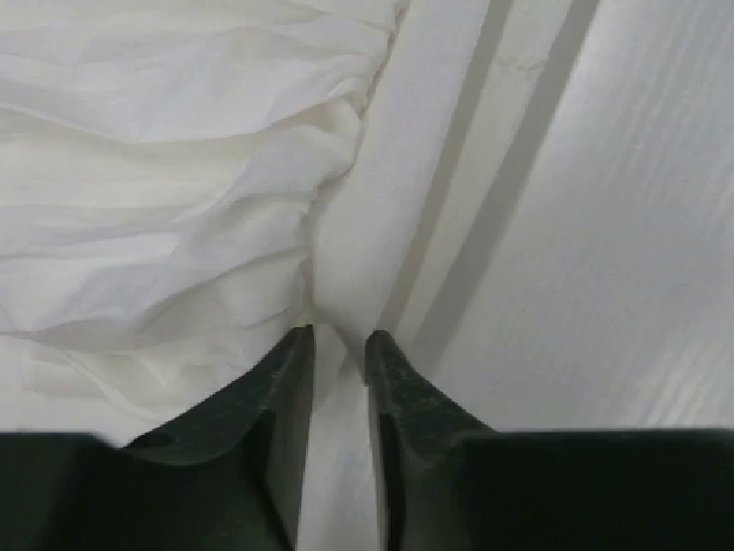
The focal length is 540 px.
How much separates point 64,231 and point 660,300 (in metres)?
0.183

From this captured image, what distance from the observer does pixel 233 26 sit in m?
0.155

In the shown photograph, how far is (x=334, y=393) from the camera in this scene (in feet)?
0.622

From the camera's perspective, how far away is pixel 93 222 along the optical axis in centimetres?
16.1

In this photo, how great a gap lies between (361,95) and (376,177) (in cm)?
2.5

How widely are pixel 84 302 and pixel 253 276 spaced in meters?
0.051

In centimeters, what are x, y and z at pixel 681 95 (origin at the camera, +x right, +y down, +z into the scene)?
(9.3, -5.3, 15.8)

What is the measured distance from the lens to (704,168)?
0.158 metres

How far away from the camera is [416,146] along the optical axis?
162mm

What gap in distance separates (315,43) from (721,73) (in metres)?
0.118

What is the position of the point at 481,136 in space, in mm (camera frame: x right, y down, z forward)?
(36, -44, 169)

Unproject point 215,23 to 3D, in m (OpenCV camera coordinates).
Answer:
(-0.045, -0.074, 0.156)

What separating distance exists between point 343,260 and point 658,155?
3.95 inches

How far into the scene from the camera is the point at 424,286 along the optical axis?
17.8 centimetres

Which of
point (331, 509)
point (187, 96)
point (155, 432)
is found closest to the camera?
point (155, 432)

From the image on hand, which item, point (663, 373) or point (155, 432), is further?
point (663, 373)

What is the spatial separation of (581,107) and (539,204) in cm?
3.2

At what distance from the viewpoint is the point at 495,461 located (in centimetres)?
4.1

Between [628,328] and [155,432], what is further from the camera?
[628,328]

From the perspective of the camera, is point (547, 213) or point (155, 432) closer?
point (155, 432)

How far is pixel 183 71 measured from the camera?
0.154 m

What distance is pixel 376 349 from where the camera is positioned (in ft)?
0.495

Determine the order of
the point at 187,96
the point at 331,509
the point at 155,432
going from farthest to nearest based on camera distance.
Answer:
1. the point at 331,509
2. the point at 187,96
3. the point at 155,432
